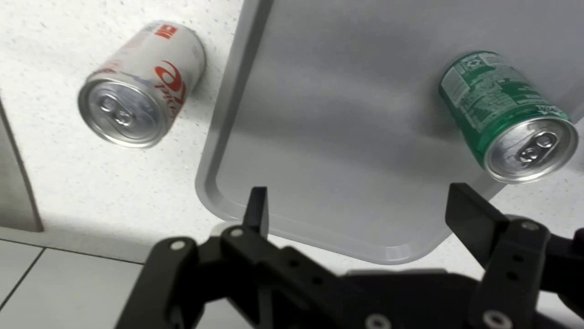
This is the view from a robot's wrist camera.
The breadth of the green can at (502, 105) is about 0.06 m.
The camera depth at the green can at (502, 105) is 0.21 m.
Lengthwise, the green can at (502, 105) comes in at around 0.11 m.
From the look of it, the silver can at (145, 82) is 0.20 m from the camera.
